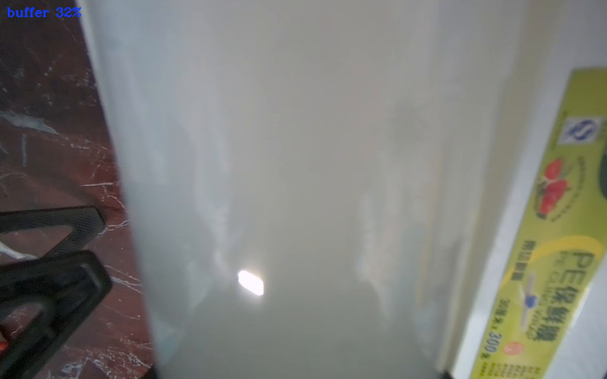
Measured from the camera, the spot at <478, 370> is 11.0 cm away.
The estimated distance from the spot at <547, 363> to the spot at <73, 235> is 25.0 cm.
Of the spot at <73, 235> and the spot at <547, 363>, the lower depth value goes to the spot at <547, 363>.
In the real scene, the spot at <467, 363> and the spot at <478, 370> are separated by 0.6 cm, point to point.
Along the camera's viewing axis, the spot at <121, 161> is 12.7 cm out.
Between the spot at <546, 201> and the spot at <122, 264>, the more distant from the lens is the spot at <122, 264>.
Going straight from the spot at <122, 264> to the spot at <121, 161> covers 7.4 cm.
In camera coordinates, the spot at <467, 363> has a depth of 11.0 cm.
